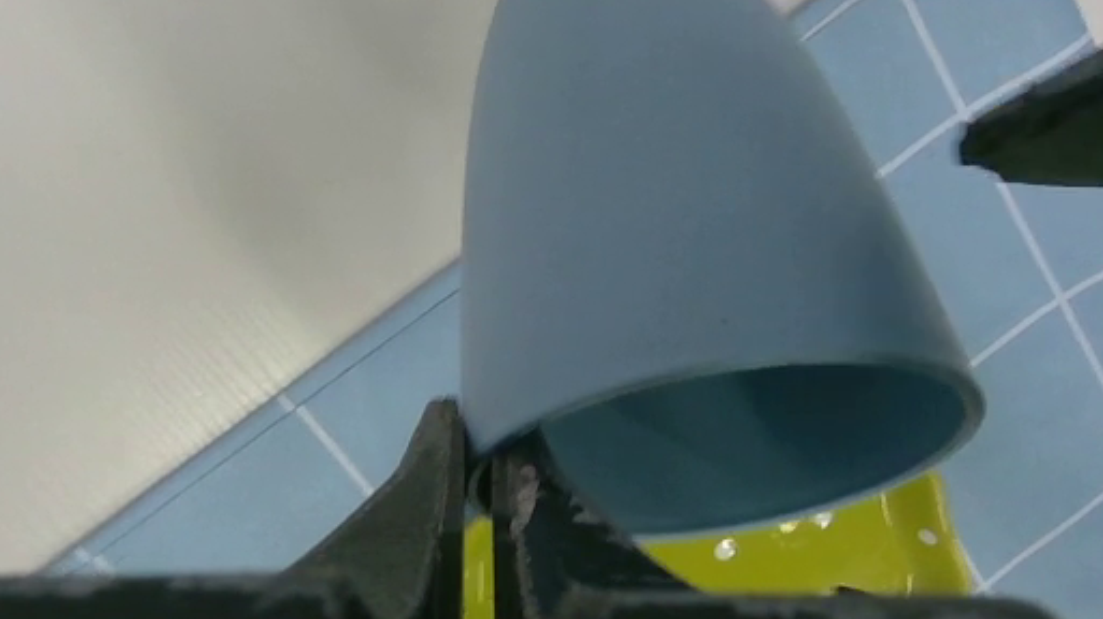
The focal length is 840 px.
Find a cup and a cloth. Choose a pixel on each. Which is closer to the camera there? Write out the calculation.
Cup: at (671, 209), depth ≈ 11.2 cm
Cloth: at (1058, 357), depth ≈ 31.7 cm
Depths: 11.2 < 31.7
Closer: cup
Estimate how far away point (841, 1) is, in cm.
28.0
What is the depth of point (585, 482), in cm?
15.6
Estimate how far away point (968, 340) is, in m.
0.310
